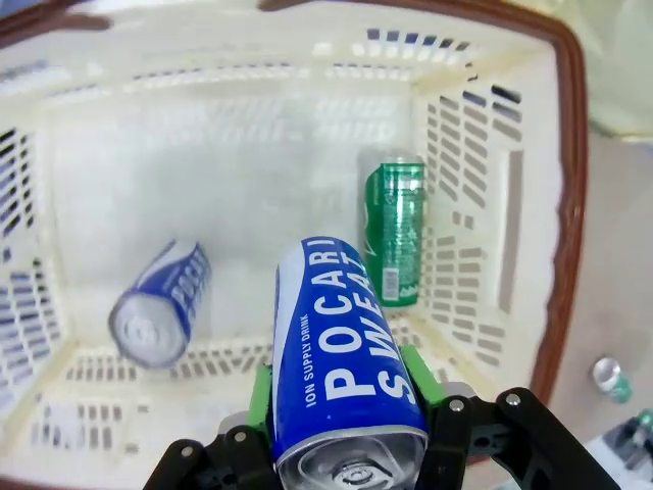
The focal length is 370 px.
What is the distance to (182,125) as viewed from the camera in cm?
29.4

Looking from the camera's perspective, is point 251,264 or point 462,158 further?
point 251,264

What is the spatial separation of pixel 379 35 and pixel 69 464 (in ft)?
1.042

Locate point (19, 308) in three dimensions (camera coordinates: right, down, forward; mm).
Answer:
(-253, 47, 226)

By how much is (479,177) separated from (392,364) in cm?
18.0

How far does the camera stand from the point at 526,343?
0.637 feet

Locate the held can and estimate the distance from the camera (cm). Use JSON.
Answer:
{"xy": [337, 348], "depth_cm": 11.5}

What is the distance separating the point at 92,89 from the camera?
233 mm

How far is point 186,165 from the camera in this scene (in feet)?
0.999

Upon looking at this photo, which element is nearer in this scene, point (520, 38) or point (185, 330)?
point (520, 38)

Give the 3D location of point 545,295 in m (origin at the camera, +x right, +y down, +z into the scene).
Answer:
(0.120, 0.024, 0.178)

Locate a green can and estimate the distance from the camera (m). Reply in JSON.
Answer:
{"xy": [396, 233], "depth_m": 0.310}

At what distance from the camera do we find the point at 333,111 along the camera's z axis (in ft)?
1.035

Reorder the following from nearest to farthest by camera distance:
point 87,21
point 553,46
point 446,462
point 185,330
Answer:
point 446,462 → point 87,21 → point 553,46 → point 185,330

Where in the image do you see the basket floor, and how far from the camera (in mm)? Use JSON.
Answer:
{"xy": [256, 184], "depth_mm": 321}

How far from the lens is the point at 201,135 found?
30.0 cm

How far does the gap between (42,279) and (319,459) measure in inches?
12.59

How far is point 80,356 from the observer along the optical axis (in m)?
0.300

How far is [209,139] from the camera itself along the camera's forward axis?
11.91 inches

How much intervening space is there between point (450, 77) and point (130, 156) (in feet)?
0.918
